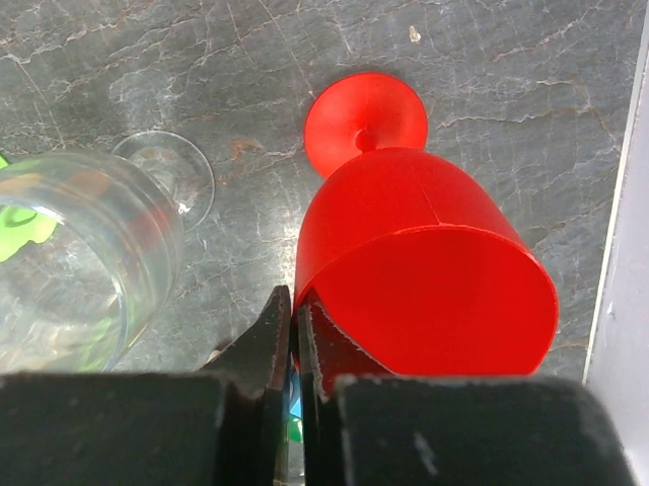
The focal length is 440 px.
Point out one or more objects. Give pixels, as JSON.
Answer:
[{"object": "red glass", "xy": [421, 274]}, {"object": "clear glass", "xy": [25, 274]}]

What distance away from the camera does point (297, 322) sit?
11.1 cm

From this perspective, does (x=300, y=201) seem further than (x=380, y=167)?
Yes

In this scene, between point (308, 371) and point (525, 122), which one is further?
point (525, 122)

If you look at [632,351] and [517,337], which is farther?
[632,351]

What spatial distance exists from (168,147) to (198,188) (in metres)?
0.031

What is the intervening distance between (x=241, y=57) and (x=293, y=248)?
12.4cm

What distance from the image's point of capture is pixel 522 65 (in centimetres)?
28.3

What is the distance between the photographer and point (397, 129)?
0.269m

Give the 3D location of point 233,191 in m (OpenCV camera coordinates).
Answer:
(-0.059, -0.033, 0.279)

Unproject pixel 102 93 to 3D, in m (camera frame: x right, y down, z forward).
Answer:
(-0.131, -0.088, 0.251)

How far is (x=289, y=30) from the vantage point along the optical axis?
0.840 feet

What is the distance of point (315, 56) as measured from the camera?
26.3cm

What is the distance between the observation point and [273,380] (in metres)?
0.073

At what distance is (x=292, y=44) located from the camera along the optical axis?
25.9 cm

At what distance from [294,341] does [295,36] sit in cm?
21.1

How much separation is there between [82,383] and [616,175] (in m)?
0.364

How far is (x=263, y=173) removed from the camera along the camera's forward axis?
279 mm
